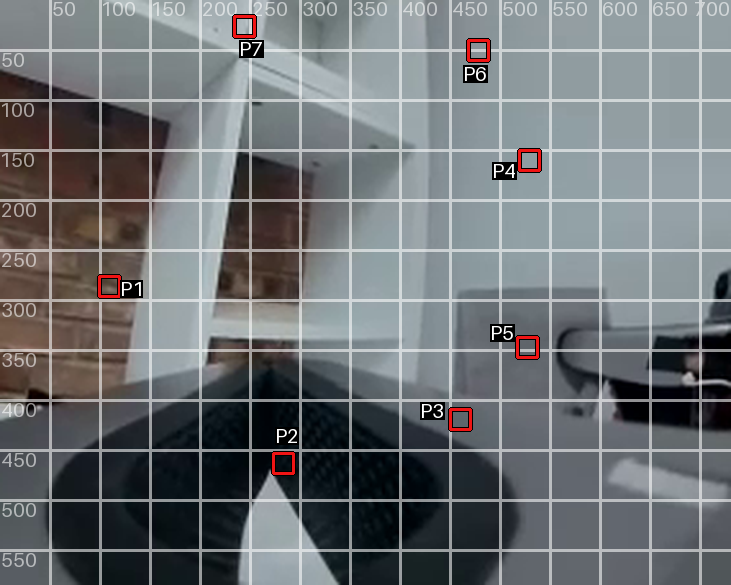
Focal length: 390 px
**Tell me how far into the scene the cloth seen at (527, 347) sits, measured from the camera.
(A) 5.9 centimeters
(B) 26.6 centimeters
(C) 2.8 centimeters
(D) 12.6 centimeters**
B

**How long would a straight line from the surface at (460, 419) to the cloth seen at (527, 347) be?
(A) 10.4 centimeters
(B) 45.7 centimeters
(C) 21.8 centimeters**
C

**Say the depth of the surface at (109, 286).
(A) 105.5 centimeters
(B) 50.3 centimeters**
B

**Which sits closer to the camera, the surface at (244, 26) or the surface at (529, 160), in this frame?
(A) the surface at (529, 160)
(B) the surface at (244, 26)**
B

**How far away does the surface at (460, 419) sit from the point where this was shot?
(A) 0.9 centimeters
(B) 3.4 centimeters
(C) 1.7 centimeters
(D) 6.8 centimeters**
D

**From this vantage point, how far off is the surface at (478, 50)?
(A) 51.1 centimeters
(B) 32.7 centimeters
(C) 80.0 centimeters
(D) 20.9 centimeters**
C

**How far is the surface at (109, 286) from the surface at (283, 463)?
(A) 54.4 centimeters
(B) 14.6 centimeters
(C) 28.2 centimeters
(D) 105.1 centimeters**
A

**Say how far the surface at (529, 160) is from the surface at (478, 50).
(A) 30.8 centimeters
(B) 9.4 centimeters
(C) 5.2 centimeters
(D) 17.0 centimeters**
A

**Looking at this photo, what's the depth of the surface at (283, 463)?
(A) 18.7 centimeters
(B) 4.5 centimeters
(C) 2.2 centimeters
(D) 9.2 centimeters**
D

